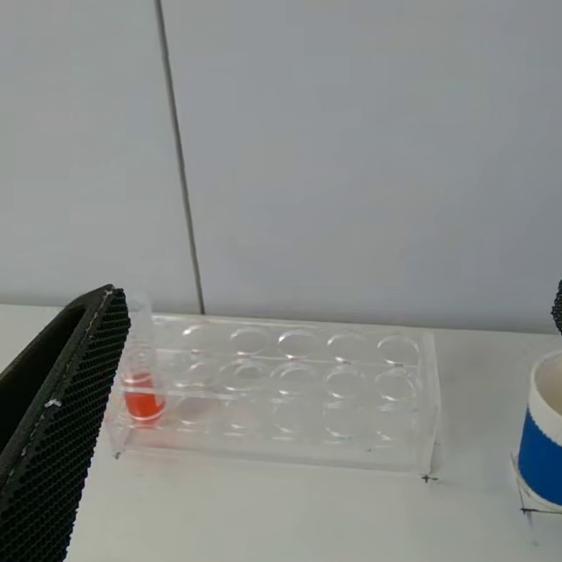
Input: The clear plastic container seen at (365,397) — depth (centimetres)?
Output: 44.6
